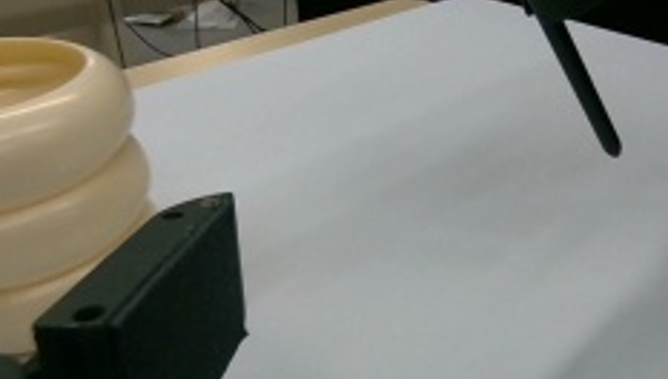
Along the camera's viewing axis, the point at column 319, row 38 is 57.5cm out.
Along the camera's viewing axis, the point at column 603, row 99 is 45.2cm out.
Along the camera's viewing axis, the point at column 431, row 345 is 25.3cm out.
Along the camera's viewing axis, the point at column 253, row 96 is 47.1cm out.
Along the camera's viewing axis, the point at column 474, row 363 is 24.3cm out.
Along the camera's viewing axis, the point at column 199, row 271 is 8.7cm out.
